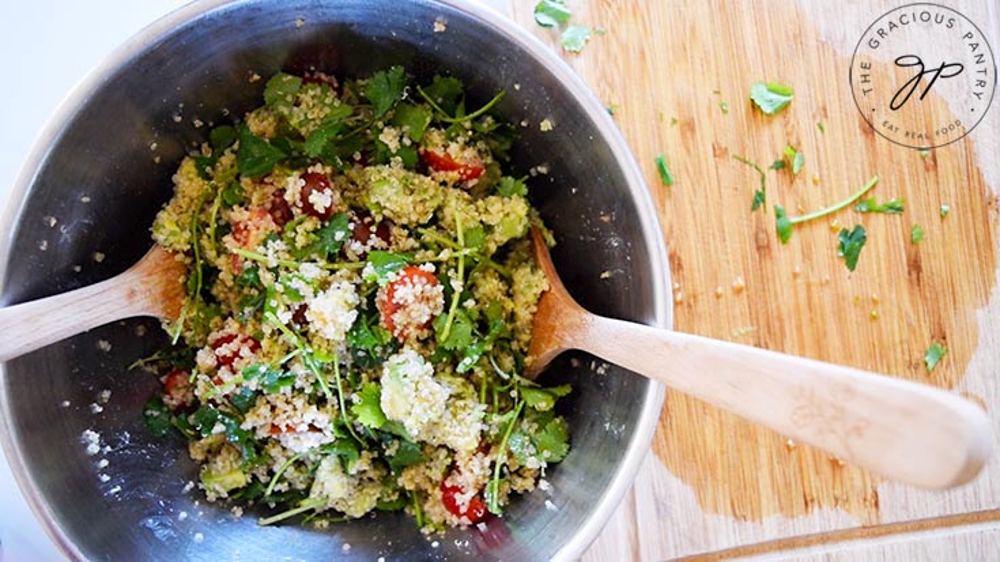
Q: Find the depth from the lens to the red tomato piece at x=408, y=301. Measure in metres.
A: The red tomato piece at x=408, y=301 has a depth from the camera of 0.567 metres.
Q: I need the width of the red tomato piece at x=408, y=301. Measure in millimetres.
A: From the image, the width of the red tomato piece at x=408, y=301 is estimated at 24 millimetres.
